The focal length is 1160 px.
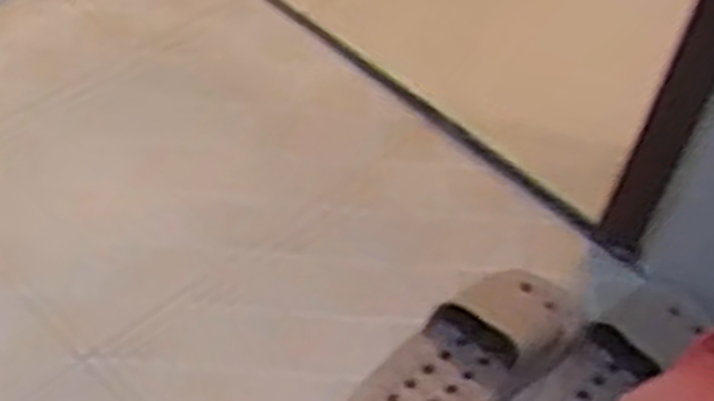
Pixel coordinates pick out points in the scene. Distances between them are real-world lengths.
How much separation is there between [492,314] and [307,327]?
0.592ft

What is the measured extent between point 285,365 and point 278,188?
0.237 meters

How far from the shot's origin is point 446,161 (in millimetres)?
1341

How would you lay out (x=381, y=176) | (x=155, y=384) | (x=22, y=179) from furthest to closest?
1. (x=381, y=176)
2. (x=22, y=179)
3. (x=155, y=384)

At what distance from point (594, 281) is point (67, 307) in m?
0.562

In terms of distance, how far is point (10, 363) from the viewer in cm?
108.4

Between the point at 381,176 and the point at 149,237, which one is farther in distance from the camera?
the point at 381,176

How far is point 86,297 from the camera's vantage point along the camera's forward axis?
3.647 feet

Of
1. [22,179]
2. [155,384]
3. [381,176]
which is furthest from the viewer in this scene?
[381,176]

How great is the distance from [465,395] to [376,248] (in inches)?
7.73

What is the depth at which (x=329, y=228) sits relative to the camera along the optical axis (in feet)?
4.012

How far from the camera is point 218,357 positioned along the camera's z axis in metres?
1.098

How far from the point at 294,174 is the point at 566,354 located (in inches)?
14.55

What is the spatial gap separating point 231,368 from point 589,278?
1.364 ft

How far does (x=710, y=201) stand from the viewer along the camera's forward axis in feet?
3.904

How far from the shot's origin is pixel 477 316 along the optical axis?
3.701ft

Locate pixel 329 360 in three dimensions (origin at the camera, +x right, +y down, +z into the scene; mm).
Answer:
(-27, 156, 1129)

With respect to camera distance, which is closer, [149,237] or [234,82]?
[149,237]

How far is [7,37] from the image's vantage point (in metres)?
1.420

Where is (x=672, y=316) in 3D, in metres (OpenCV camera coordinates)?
(0.315, 0.116, 1.182)

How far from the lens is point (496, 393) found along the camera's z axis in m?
1.094

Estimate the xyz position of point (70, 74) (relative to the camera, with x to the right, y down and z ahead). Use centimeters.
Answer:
(-35.9, -15.8, 143.8)

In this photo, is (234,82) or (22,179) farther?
(234,82)
